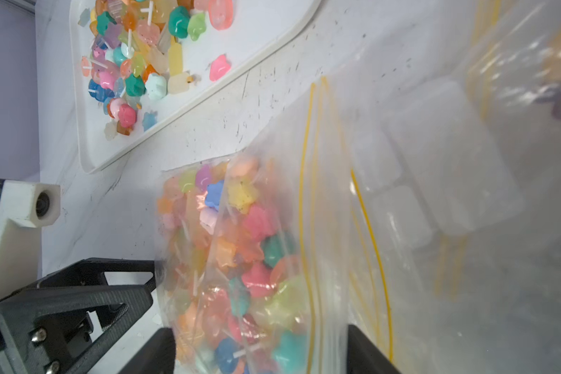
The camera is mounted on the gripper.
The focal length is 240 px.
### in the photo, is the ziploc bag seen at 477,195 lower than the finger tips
No.

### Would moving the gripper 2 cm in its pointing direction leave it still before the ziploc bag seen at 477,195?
Yes.

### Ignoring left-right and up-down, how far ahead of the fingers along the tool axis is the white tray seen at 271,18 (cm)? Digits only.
13.8

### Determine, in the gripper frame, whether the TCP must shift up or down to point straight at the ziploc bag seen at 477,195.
up

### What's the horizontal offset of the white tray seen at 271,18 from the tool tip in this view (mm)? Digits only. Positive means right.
10

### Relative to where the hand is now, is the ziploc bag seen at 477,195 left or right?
right

